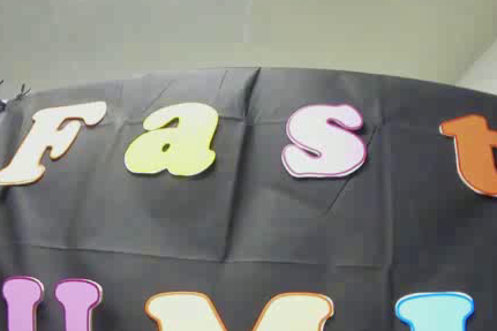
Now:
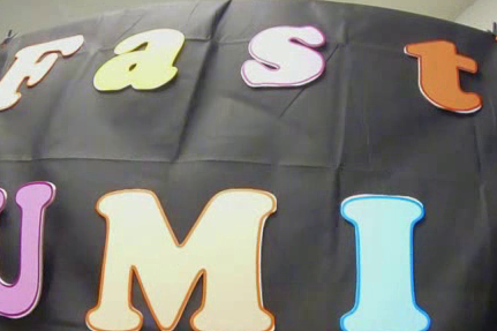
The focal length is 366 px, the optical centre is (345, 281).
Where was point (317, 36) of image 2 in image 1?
[354, 117]
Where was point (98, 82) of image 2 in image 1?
[130, 162]
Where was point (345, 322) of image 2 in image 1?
out of view
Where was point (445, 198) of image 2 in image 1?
[491, 289]
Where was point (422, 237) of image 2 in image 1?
[474, 330]
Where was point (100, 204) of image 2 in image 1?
[150, 306]
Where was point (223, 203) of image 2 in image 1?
[279, 308]
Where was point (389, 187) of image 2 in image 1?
[439, 282]
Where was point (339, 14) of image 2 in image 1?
[371, 89]
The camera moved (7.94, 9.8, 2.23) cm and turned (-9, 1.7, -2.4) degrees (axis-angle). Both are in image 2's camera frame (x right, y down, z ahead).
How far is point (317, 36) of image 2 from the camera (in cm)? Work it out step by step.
Same point in image 1: (354, 117)
Lens distortion: too large to triangulate
Depth by eye ≈ 62.6 cm
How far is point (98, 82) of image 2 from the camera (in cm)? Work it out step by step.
Same point in image 1: (130, 162)
Lens distortion: too large to triangulate
Depth by eye ≈ 52.5 cm
